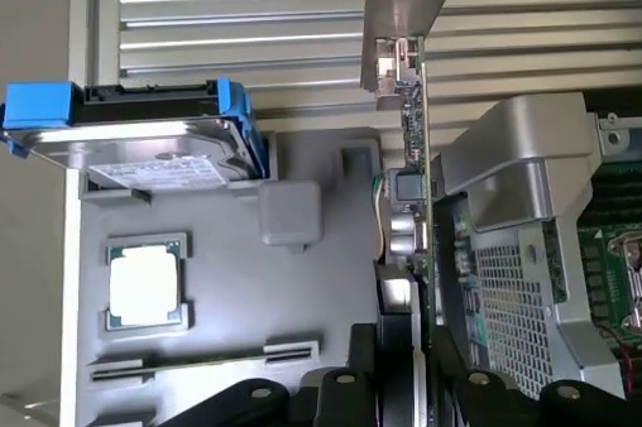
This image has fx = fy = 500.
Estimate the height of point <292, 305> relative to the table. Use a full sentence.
Relative to the table, the height of point <292, 305> is 0.0 inches.
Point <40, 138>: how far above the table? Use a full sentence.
Measured up from the table, point <40, 138> is at 5.9 inches.
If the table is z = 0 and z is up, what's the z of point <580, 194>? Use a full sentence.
Point <580, 194> is 6.3 inches above the table.
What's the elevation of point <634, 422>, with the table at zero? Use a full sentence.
Measured up from the table, point <634, 422> is at 11.1 inches.
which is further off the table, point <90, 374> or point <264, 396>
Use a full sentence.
Of point <90, 374> and point <264, 396>, point <264, 396> is higher.
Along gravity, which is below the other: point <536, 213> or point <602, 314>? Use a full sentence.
The one that's lower is point <602, 314>.
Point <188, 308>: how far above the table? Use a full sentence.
Point <188, 308> is 0.0 inches above the table.
